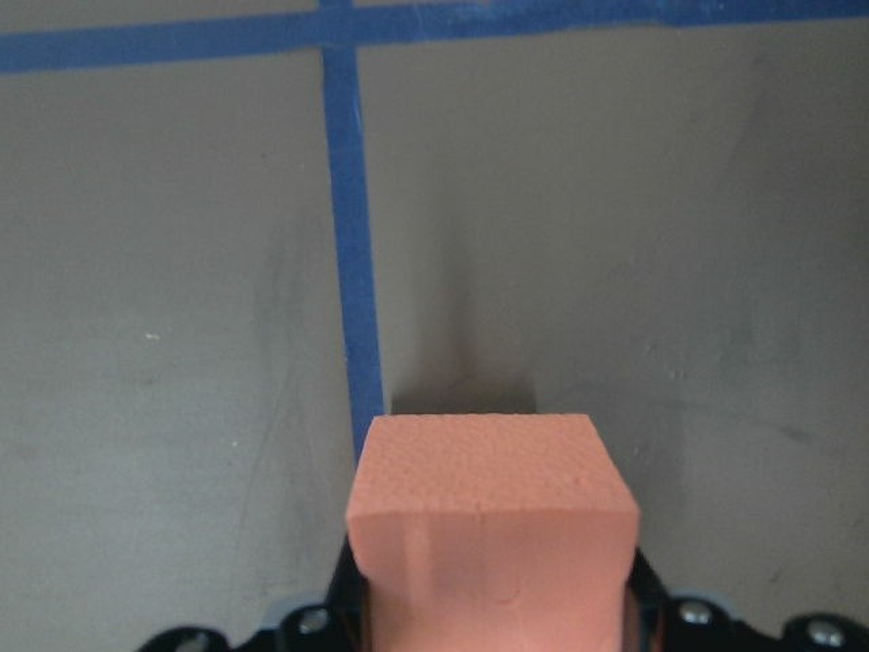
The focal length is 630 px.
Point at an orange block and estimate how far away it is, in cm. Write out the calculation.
Position in the image: (493, 523)
Edge pixels: (349, 533), (637, 533)
Span in the image = 637 − 349 = 288 px
Real span ≈ 5.7 cm
Depth = focal length × real span / span in the image = 630 × 5.7 / 288 = 12.5 cm
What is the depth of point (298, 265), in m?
0.179
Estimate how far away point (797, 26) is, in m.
0.173
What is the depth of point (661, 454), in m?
0.192
